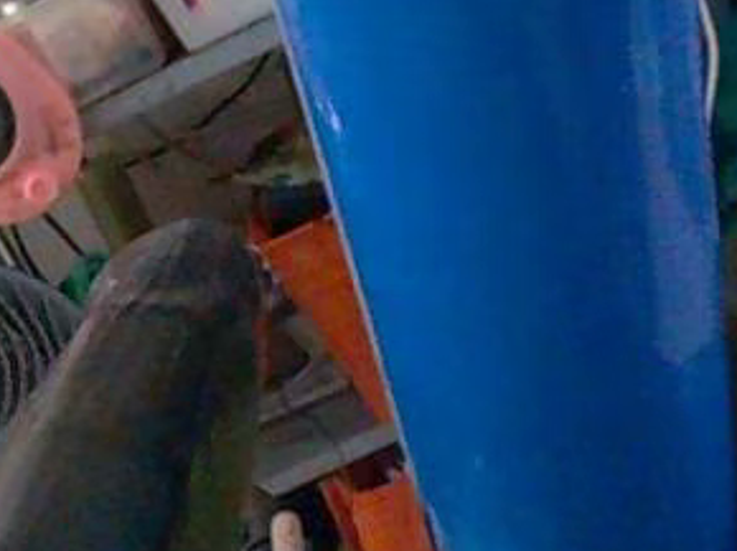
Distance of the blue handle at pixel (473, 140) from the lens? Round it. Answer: 2 inches
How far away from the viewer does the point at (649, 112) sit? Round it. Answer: 2 inches
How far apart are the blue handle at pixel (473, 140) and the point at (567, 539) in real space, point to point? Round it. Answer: 1 inch
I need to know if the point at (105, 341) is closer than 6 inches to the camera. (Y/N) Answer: Y
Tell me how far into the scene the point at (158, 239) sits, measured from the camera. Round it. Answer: 3 inches
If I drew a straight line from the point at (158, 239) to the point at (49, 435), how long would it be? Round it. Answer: 1 inch
